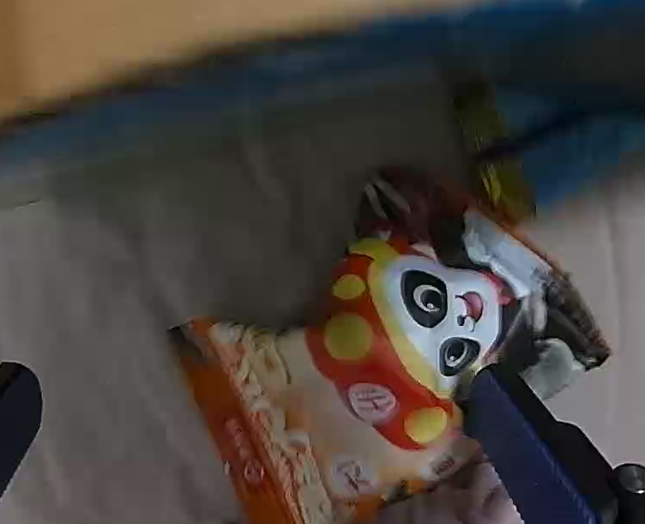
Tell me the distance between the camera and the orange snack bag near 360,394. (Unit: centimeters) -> 14.0 cm
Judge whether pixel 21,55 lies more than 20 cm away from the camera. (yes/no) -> No
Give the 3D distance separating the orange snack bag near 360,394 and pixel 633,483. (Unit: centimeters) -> 8.0 cm
